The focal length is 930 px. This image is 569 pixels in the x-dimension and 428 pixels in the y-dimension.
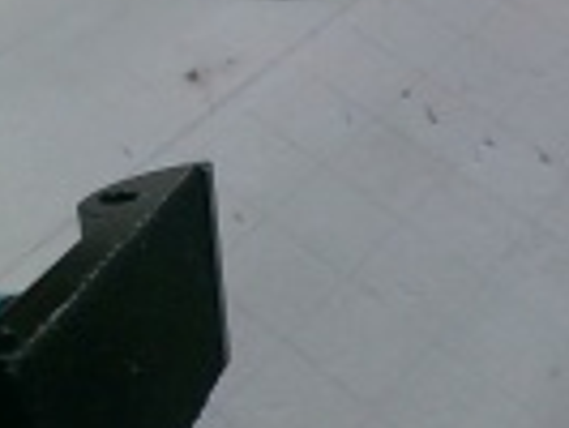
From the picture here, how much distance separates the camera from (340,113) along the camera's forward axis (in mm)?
231

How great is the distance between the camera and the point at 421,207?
21.5cm

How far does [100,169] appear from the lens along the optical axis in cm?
22.3

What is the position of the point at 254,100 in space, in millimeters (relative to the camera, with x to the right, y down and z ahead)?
(-6, -28, 234)

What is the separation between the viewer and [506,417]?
7.30 inches

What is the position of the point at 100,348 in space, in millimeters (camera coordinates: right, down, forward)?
(-14, 11, 80)

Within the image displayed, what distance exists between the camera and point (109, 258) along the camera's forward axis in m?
0.082

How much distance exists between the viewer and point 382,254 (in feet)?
0.683

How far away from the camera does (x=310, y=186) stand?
21.9 centimetres

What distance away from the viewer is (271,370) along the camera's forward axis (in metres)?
0.193

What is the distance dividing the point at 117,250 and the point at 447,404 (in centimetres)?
12.0

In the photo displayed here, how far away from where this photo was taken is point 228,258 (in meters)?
0.209

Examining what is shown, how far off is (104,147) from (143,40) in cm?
3.5

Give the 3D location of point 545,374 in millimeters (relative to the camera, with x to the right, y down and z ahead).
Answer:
(55, 34, 190)
